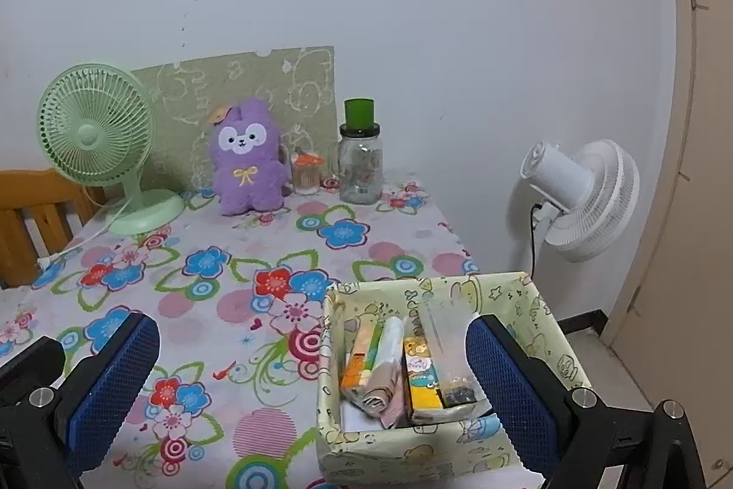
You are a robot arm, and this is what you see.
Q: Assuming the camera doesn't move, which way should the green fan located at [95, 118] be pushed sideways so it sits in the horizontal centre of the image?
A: Right
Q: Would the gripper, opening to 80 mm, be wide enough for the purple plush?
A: No
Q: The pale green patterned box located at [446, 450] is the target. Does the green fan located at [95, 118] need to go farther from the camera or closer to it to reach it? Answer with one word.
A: Closer
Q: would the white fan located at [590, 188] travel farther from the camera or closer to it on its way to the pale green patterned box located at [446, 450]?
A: Closer
